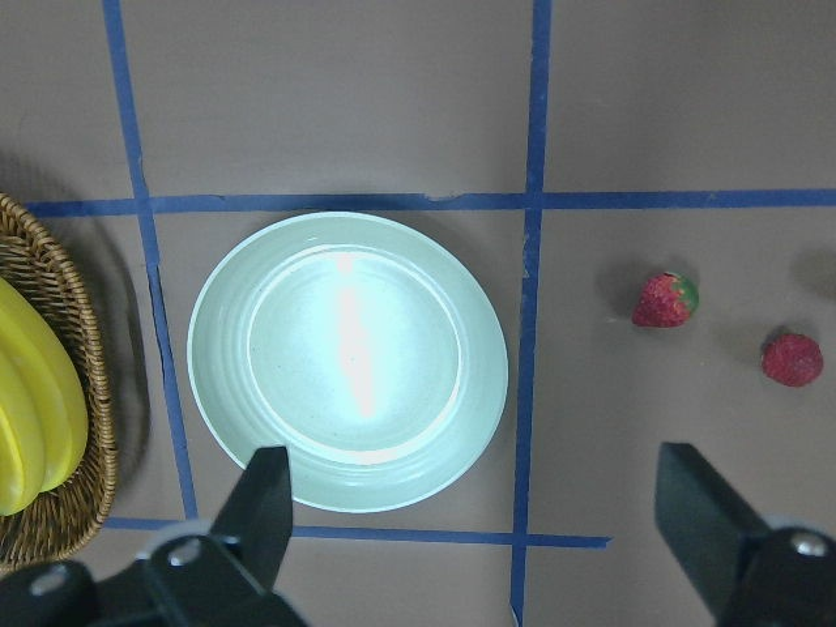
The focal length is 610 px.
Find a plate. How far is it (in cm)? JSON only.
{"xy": [348, 359], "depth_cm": 38.7}
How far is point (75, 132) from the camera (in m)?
0.363
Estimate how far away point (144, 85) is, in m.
0.351
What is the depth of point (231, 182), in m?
0.364
